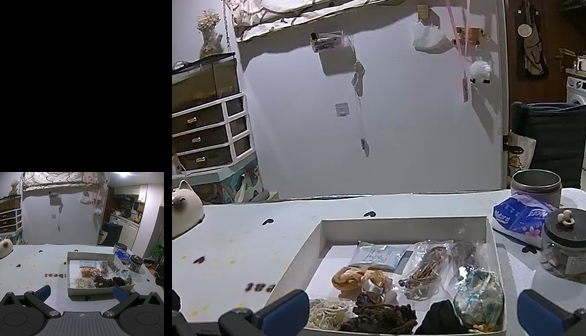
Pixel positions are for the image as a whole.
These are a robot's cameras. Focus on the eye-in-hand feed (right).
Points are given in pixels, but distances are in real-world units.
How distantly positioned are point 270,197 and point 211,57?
72.9 cm

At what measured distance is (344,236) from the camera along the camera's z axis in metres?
0.610

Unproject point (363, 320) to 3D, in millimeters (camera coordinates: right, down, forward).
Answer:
(-21, 179, 352)

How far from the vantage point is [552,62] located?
2.888 m

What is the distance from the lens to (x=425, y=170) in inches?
54.77

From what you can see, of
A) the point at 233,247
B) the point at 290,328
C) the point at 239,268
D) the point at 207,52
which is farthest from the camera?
the point at 207,52

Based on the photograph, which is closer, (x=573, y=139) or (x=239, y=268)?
(x=239, y=268)

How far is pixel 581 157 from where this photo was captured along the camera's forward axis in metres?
1.294

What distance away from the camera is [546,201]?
1.928 ft

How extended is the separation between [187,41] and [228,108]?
1.728ft

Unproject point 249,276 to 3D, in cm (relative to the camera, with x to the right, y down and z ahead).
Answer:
(-25.0, 19.6, 55.3)

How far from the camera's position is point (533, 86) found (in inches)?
118.38

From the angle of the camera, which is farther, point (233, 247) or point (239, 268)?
point (233, 247)

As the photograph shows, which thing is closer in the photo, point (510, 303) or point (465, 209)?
point (510, 303)

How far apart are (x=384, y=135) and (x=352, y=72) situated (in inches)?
11.83

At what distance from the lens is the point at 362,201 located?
2.578 ft

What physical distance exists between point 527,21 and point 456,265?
124.90 inches

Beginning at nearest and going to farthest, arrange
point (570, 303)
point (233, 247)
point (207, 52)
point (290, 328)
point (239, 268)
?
1. point (290, 328)
2. point (570, 303)
3. point (239, 268)
4. point (233, 247)
5. point (207, 52)

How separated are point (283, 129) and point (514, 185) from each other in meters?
1.113

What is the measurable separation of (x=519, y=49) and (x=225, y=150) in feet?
9.410

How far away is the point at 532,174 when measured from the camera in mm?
668

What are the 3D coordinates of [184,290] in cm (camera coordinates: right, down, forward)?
(-39.4, 22.3, 52.4)

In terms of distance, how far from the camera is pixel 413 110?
1314 millimetres
